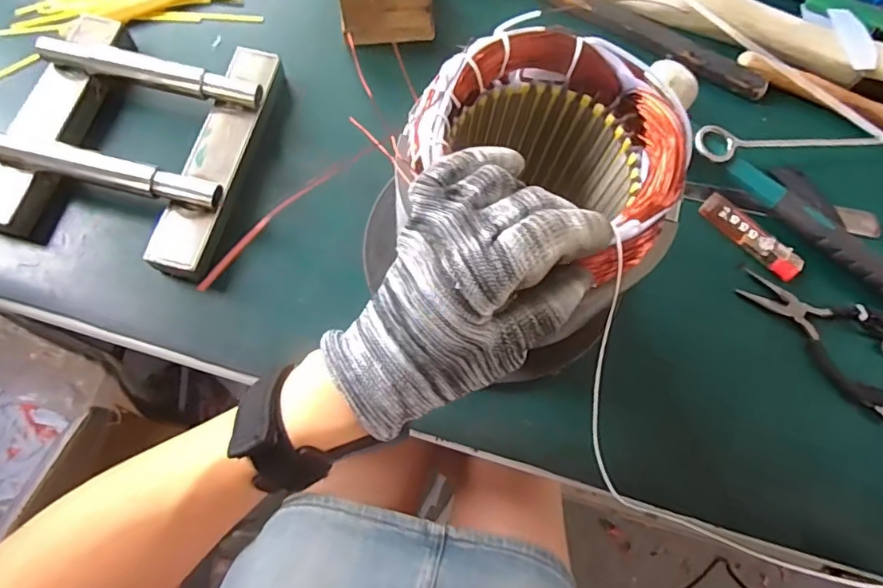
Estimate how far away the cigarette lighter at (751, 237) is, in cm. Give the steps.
Endpoints: (703, 200), (799, 274)
True span ≈ 9.8 cm
Apparent span = sqrt((799 - 703)^2 + (274 - 200)^2) = 121 px
Focal length ≈ 560 px
Distance from the camera = focal length * true span / apparent span = 560 * 9.8 / 121 = 45.4 cm
